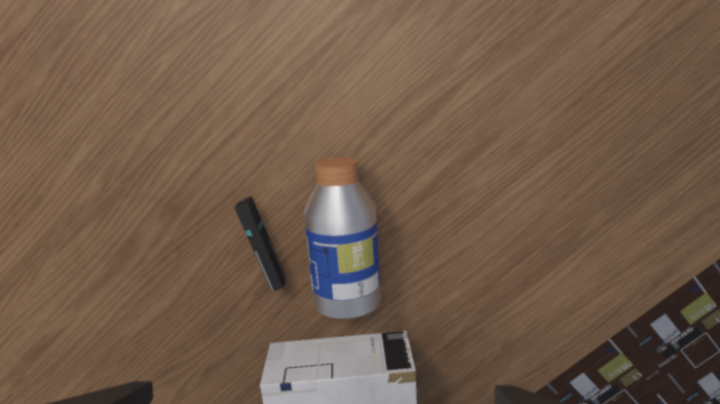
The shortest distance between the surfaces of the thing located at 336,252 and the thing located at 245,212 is 23 mm.
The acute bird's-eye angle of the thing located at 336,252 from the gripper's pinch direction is 87 deg.
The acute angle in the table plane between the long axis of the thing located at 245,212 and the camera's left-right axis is 72 deg.
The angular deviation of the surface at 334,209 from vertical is 58 deg.
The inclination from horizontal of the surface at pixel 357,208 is 44 deg.
